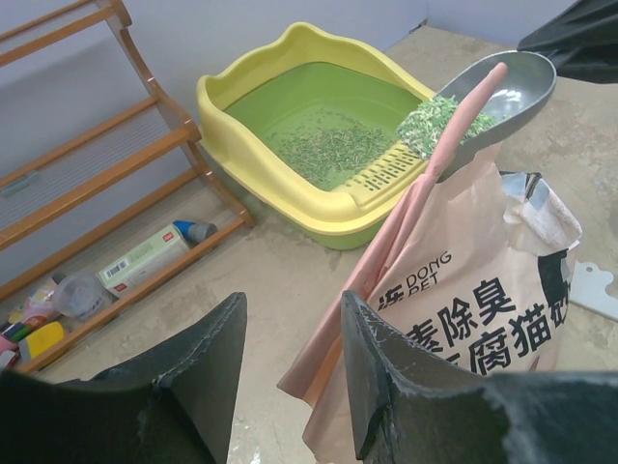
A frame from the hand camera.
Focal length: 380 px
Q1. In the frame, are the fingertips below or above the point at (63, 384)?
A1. above

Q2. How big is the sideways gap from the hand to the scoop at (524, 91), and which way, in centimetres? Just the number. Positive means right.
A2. +20.0

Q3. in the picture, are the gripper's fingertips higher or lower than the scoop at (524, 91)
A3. lower

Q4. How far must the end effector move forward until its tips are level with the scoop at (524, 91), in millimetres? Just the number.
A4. 240

